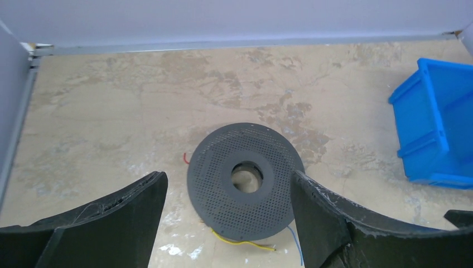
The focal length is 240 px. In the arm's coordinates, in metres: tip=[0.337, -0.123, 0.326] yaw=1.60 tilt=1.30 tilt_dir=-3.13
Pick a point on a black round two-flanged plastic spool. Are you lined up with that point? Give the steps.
Black round two-flanged plastic spool: pixel (247, 216)
Where the gripper would land if it went straight down: (220, 225)
Error right in the image ≈ 0.040 m
Error up in the image ≈ 0.014 m
Image right, in the arm's axes = (cos(yaw), sin(yaw)) = (cos(1.60), sin(1.60)) = (-0.029, 1.000)
Image up, in the arm's axes = (-sin(yaw), cos(yaw)) = (-1.000, -0.029)
Move = error right * image right + error up * image up = 0.040 * (-0.029, 1.000) + 0.014 * (-1.000, -0.029) = (-0.015, 0.040) m
Goal = tip + move = (0.337, -0.123) + (-0.015, 0.040) = (0.322, -0.083) m
Length of the move = sqrt((-0.015)^2 + 0.040^2) = 0.043 m
Lined up (within 0.02 m)? 0.043 >= 0.02, so no
